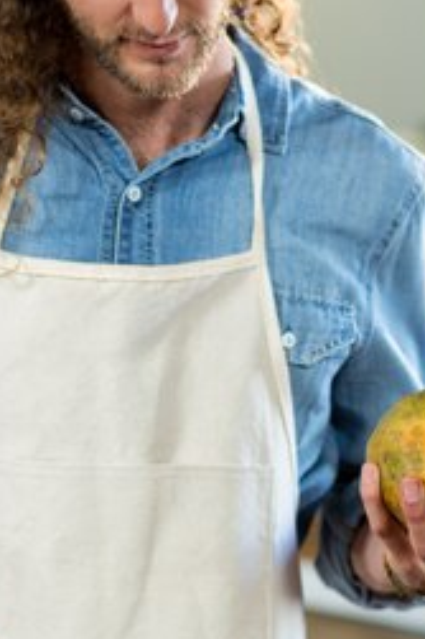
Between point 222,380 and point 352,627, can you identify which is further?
point 352,627

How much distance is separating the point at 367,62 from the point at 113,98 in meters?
4.95

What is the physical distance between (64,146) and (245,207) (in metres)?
0.17

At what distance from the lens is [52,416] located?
2.28 m

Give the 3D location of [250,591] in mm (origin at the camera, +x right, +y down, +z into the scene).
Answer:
(35, 247, 2310)

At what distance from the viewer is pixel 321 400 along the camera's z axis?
236 centimetres

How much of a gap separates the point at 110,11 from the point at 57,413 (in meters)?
0.37

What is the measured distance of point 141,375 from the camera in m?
2.28

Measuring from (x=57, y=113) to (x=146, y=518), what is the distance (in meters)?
0.38

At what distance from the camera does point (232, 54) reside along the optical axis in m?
2.37

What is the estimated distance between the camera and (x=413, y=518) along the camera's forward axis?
209 cm

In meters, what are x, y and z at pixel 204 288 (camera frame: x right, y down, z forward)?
(-0.01, -0.03, 2.30)

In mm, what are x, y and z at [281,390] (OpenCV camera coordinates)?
(62, 65, 2319)

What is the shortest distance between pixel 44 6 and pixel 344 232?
0.35 m

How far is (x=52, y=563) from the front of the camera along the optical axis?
7.46ft

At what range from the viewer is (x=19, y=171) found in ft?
7.56

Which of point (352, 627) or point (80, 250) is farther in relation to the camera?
point (352, 627)

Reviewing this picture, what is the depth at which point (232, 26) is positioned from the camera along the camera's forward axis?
242cm

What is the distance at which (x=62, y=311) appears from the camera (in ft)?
7.49

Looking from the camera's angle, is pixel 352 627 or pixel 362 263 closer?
pixel 362 263

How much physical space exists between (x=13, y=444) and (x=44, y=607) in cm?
15
